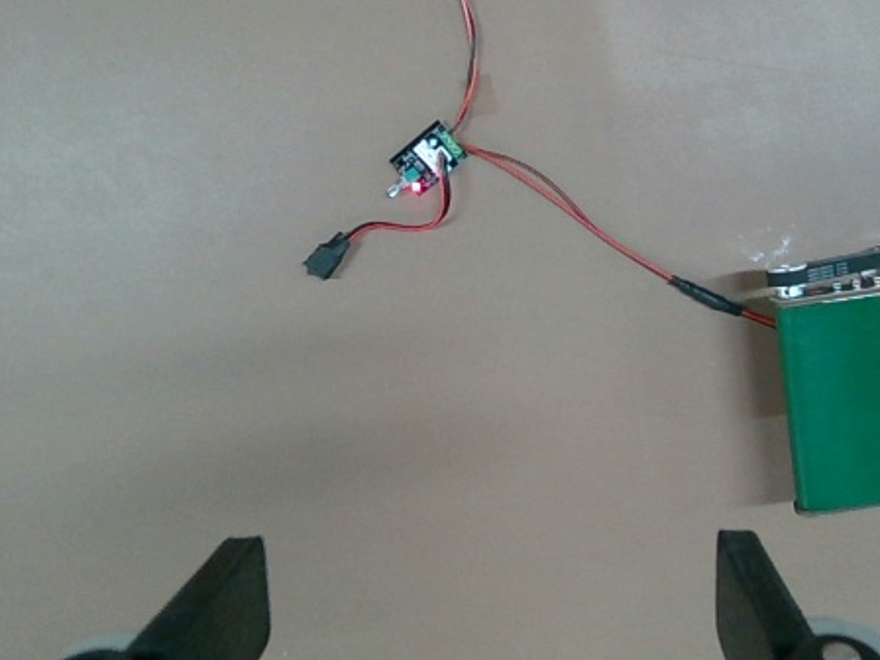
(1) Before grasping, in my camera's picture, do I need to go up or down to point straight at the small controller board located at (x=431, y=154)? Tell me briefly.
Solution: Up.
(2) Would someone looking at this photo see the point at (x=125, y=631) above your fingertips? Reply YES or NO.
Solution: NO.
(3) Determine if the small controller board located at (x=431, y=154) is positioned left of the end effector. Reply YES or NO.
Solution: YES
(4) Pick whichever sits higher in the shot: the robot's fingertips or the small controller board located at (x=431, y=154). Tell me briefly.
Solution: In the shot, the small controller board located at (x=431, y=154) appears higher than the robot's fingertips.
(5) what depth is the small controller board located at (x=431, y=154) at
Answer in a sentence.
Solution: It's roughly 0.571 metres from the lens.
